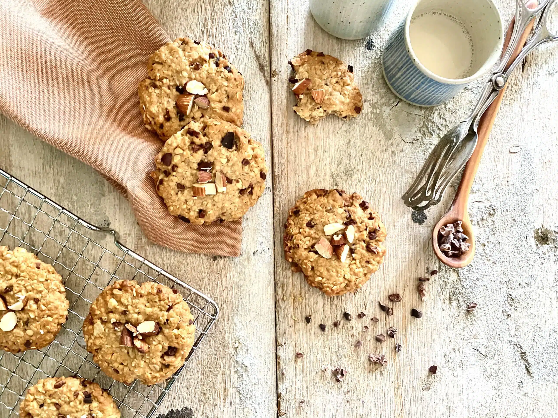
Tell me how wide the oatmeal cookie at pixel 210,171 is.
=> approx. 7.5 centimetres
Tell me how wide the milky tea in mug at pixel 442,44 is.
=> approx. 5.5 centimetres
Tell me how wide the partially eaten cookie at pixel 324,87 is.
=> approx. 4.9 centimetres
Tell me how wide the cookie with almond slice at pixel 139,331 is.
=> approx. 7.4 centimetres
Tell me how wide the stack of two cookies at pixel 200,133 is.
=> approx. 6.3 centimetres
